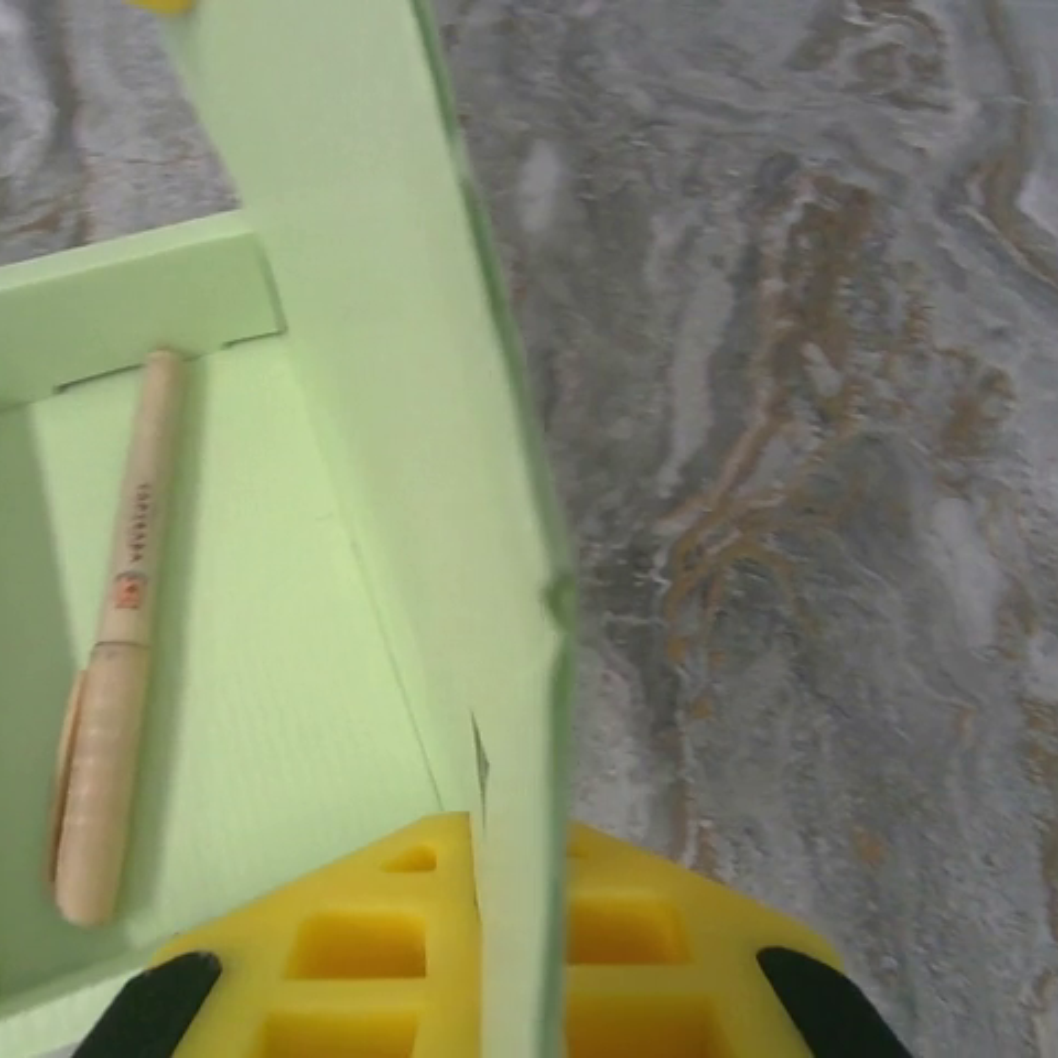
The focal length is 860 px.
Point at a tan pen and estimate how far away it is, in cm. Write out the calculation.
Pixel: (100, 750)
Edge pixels: (76, 924), (150, 356)
Apparent span = sqrt((150 - 76)^2 + (924 - 356)^2) = 573 px
Actual span: about 13.8 cm
Distance = focal length * actual span / apparent span = 860 * 13.8 / 573 = 20.7 cm
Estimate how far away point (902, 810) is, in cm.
20.0
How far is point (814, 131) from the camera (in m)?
0.259
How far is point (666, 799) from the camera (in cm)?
20.2
